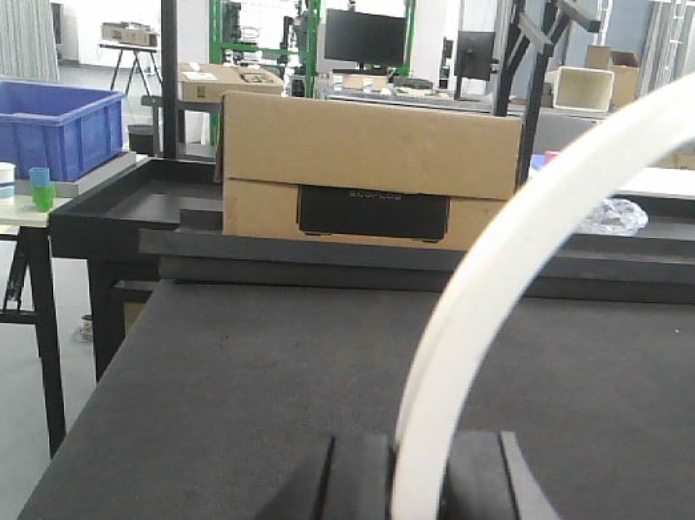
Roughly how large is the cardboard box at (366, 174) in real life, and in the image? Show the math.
Physical size: about 44.2 cm
Opposite edges: (224, 162), (513, 187)
Size in the image = sqrt((513 - 224)^2 + (187 - 162)^2) = 290 px
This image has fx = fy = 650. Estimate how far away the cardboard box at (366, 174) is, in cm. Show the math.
Distance from the camera = focal length * physical size / size in the image = 650 * 44.2 / 290 = 99.1 cm
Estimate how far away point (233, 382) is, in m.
0.76
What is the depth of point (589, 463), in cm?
68.0
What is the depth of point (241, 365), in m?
0.79
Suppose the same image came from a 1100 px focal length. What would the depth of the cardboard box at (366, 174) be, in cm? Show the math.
Distance from the camera = focal length * physical size / size in the image = 1100 * 44.2 / 290 = 167.7 cm
